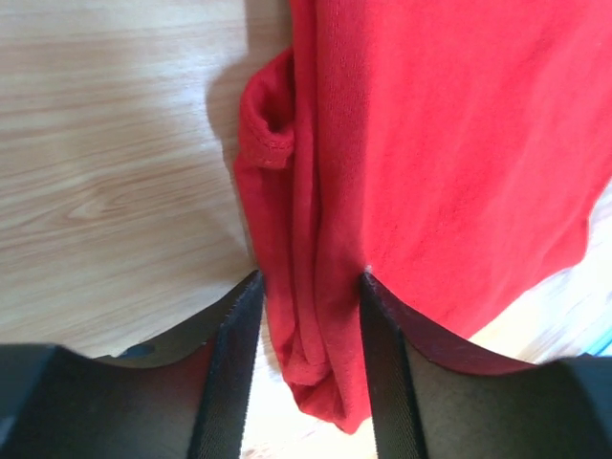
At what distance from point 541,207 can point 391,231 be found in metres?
0.114

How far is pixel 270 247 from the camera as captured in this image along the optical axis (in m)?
0.137

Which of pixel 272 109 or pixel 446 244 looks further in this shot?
pixel 446 244

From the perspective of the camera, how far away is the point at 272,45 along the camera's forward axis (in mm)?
113

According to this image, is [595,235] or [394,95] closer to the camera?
[394,95]

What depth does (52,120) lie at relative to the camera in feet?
0.302

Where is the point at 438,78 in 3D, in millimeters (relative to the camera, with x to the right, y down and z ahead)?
(44, -54, 130)

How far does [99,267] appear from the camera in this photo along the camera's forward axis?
115mm

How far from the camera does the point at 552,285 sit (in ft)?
1.170

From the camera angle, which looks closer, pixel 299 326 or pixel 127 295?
pixel 127 295

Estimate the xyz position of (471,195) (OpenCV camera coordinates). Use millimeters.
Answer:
(72, -17, 169)

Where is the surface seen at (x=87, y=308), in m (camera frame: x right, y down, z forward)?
(-0.072, 0.024, 0.118)

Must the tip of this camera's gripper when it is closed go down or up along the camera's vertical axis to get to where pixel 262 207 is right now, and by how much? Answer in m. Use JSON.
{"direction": "up", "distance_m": 0.029}

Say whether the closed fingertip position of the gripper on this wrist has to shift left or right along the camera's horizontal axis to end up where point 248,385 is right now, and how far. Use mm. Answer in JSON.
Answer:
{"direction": "left", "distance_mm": 20}

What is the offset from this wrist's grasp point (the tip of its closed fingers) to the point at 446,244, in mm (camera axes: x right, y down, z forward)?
(63, -15, 23)

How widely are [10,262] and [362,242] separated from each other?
10.8 centimetres

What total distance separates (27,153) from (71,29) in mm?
32

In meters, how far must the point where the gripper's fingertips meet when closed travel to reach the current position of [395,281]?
0.042

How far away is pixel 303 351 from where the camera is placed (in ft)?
0.520

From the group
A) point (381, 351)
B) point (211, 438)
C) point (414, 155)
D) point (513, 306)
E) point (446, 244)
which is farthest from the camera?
point (513, 306)

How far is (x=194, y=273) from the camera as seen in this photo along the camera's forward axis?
0.440ft

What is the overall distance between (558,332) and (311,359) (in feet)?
1.399

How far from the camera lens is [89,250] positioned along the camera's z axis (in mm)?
110

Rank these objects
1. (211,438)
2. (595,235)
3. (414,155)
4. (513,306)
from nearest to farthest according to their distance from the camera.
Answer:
1. (211,438)
2. (414,155)
3. (513,306)
4. (595,235)

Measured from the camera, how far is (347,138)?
11.5cm

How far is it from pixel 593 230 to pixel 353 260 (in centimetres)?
33.4

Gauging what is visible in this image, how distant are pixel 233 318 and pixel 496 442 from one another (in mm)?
68
